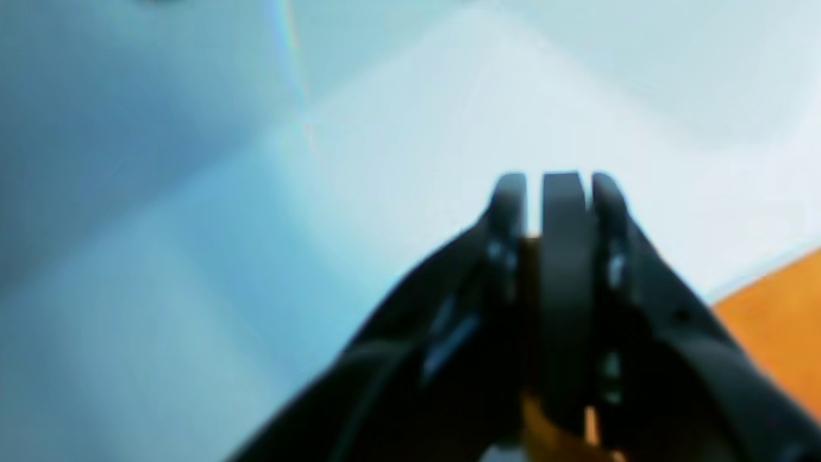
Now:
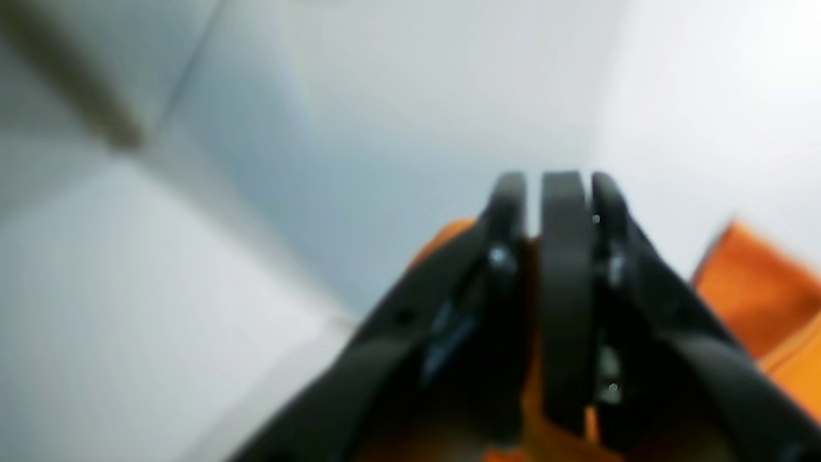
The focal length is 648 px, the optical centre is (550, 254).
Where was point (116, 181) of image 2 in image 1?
[452, 28]
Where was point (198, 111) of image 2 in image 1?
out of view
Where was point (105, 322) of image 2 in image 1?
[456, 120]
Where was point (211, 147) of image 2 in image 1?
[516, 1]
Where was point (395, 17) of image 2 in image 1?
out of view
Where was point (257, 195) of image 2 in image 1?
[554, 31]
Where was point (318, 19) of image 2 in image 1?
out of view
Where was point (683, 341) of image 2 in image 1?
on the gripper
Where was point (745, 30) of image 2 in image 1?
out of view
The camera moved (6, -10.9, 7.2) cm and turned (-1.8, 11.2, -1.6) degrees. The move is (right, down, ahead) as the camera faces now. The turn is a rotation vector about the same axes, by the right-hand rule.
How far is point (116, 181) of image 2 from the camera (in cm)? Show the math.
In image 1: (452, 28)
Lens distortion: small
With the camera's turn undone = (452, 28) rotated by (1.8, -11.2, 1.6) degrees = (322, -12)
Parallax in x = 322 - 116 = 206 px
Pixels from centre = 322 - 550 = -228 px
Depth = (focal length * move right - pixels from centre * move ahead) / parallax = (648 * 6 - (-228) * 7.2) / 206 = (3888 - (-1641.6)) / 206 = 5529.6 / 206 = 26.8 cm
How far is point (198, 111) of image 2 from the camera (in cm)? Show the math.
In image 1: out of view, so can't triangulate
Depth: about 27.8 cm
